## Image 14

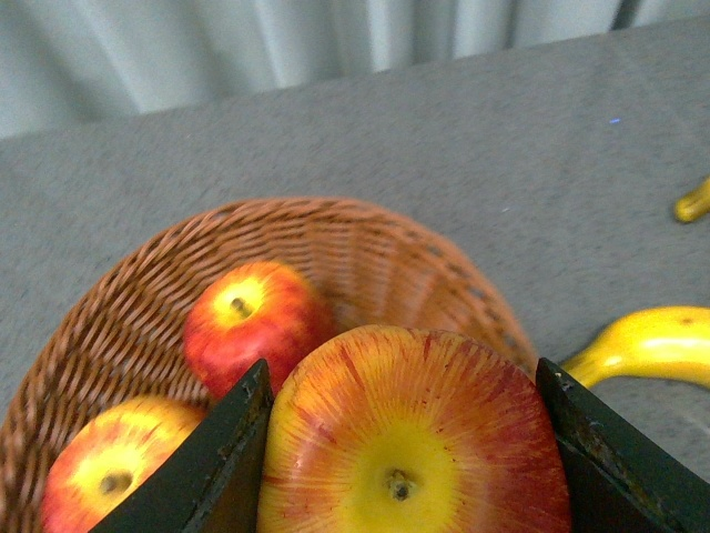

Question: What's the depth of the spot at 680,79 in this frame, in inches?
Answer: 15.2 inches

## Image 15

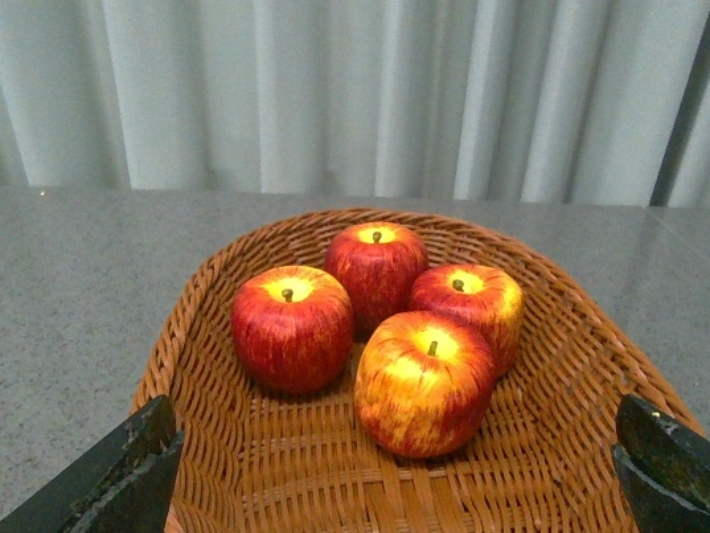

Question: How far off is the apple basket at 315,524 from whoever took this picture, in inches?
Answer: 9.1 inches

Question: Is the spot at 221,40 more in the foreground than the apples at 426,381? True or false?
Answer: false

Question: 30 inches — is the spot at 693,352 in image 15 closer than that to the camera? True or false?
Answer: true

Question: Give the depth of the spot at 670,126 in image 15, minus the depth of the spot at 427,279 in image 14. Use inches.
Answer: 15.4 inches

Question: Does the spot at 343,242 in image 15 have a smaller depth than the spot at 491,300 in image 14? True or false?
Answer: false

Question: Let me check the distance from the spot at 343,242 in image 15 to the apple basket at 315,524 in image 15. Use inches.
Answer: 6.9 inches

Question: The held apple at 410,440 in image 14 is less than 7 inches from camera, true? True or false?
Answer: true

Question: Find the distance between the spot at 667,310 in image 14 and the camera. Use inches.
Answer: 9.1 inches

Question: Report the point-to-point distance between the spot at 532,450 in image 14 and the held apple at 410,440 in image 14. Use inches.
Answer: 0.9 inches

